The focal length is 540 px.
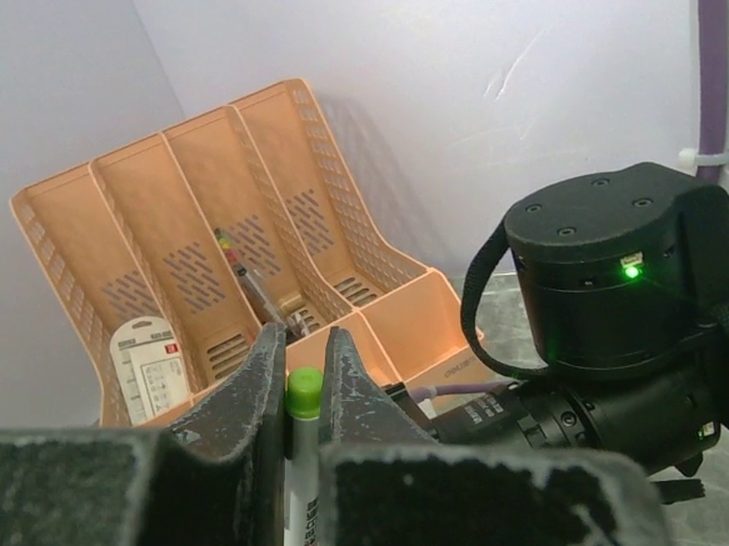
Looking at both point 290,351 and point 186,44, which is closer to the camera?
point 290,351

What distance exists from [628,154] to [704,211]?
0.420 meters

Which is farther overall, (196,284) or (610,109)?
(196,284)

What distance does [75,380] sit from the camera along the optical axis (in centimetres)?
63.8

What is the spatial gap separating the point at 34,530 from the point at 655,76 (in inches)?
23.68

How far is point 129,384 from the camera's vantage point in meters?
0.543

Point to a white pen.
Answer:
[304,494]

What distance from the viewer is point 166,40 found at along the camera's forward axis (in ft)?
2.385

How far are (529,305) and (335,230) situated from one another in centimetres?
52.8

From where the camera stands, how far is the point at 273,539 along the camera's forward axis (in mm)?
69

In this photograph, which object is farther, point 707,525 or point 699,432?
point 707,525

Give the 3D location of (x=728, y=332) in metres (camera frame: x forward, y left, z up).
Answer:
(0.200, -0.131, -0.022)

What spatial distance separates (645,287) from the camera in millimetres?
185

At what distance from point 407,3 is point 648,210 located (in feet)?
1.555

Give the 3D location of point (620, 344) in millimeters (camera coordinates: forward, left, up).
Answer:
(195, -90, -25)

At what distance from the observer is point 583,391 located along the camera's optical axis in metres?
0.217

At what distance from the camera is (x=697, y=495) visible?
22.4 cm

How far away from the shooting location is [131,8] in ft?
2.369

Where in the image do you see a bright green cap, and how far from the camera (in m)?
(305, 392), 0.108 m
